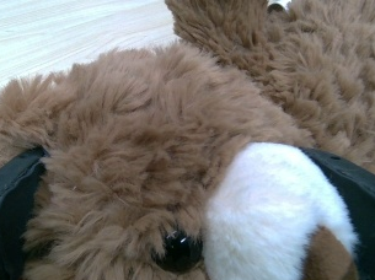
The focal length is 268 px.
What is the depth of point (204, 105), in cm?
8.3
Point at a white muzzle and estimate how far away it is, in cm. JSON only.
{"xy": [269, 208], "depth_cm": 6.4}
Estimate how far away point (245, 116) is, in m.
0.083
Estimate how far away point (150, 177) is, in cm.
7.5
